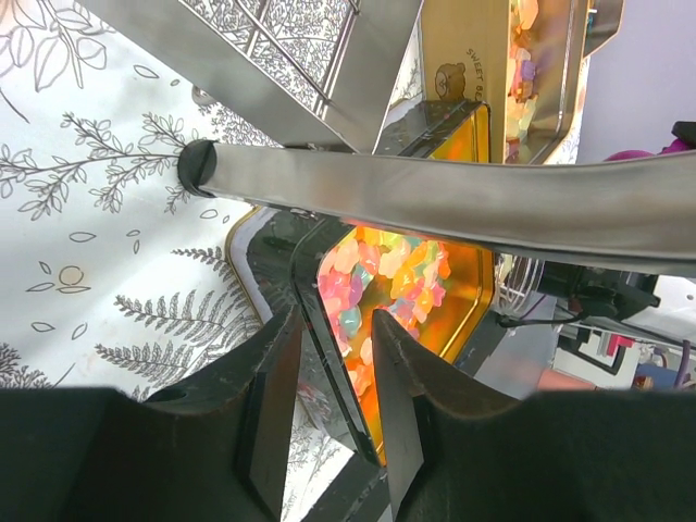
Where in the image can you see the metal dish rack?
(457, 201)

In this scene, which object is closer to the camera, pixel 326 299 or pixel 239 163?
pixel 239 163

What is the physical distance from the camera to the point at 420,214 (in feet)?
0.355

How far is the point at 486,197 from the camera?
3.81 inches

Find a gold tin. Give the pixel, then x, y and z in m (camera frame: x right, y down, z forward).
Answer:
[468, 294], at (0.107, 0.024, 0.355)

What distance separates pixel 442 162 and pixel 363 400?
0.750 feet

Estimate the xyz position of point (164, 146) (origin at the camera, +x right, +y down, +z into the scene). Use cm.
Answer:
(-6.7, -4.5, 16.2)

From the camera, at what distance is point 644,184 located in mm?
73

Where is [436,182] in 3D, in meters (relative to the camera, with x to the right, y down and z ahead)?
(0.024, -0.021, 0.106)

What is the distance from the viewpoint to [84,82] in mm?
136

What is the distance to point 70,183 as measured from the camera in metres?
0.140

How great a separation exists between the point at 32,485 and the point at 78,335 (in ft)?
0.477

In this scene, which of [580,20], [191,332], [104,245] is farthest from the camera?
[580,20]

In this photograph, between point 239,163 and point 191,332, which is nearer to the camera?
point 239,163

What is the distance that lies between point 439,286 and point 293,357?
24.5 centimetres

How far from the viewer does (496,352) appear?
0.601 m

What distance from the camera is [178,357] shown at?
190 millimetres

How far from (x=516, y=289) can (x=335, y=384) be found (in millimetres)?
250

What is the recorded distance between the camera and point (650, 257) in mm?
71
